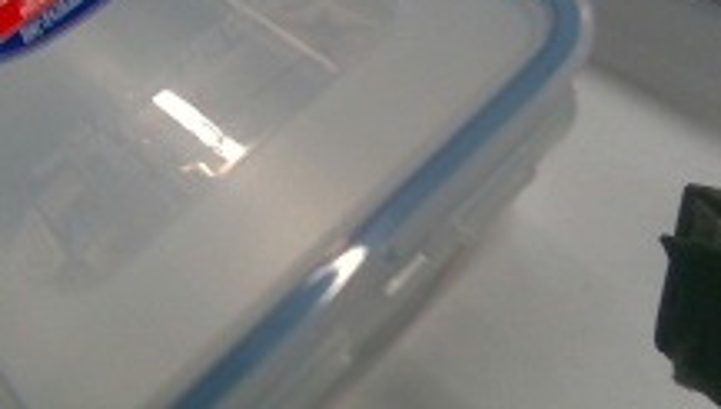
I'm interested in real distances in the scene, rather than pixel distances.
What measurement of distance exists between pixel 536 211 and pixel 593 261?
0.056 feet

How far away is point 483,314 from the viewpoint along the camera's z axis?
171 mm

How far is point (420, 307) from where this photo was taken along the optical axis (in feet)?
0.567

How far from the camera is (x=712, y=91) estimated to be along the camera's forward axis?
0.651 ft

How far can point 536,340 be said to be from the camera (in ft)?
0.550

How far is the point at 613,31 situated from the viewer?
8.31 inches

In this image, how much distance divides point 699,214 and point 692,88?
123mm

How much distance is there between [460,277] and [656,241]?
45 millimetres

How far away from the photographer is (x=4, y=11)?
136 mm

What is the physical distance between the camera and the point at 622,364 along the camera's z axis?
164 millimetres

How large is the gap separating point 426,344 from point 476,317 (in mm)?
13

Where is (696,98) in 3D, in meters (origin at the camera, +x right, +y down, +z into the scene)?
(0.085, -0.028, 0.198)

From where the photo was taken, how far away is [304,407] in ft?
0.525

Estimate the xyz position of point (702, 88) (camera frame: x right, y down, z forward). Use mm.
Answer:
(87, -30, 199)

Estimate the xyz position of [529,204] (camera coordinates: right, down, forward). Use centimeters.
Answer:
(4.0, 0.0, 18.4)

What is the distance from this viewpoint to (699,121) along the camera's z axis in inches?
7.64
